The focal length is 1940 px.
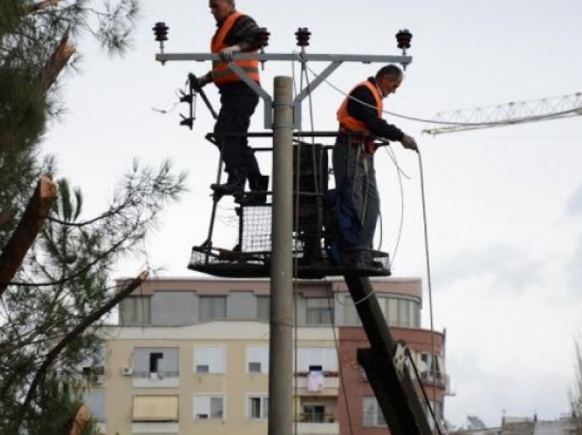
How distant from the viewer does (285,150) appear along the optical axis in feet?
43.3

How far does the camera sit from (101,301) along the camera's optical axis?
68.5 ft

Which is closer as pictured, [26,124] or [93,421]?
[26,124]

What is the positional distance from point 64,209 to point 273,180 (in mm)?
9290

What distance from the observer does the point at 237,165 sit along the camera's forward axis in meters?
15.7

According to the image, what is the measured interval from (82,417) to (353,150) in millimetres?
6006

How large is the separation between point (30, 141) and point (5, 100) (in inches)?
54.5

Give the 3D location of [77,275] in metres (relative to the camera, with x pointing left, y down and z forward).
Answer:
(2.15, 0.59, 19.42)

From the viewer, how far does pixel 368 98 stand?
1587 centimetres

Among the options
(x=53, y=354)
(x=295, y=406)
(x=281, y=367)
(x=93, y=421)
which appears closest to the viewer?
(x=281, y=367)

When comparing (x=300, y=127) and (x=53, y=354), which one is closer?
(x=300, y=127)

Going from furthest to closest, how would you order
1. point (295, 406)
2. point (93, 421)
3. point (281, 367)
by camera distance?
point (93, 421), point (295, 406), point (281, 367)

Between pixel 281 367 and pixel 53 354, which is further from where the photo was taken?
pixel 53 354

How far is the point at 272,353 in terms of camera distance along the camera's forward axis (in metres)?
12.9

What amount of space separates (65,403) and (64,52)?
3.80 metres

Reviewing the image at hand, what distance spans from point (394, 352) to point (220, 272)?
7.54 feet

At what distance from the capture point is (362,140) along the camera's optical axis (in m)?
15.8

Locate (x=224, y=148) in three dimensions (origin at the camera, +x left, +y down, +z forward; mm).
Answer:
(547, -570, 15867)

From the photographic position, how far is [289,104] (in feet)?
43.5

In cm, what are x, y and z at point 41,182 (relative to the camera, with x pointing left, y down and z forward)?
(213, -30, 1653)

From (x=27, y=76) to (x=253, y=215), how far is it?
360 cm

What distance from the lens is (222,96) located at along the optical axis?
1609cm

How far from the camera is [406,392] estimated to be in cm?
1750
